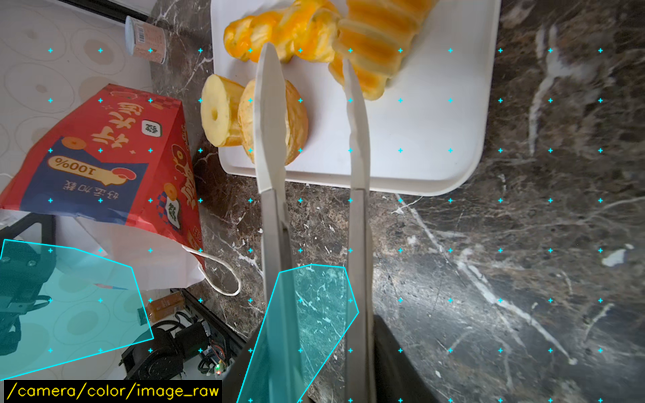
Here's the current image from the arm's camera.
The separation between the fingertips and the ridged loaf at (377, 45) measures 17.3 cm.
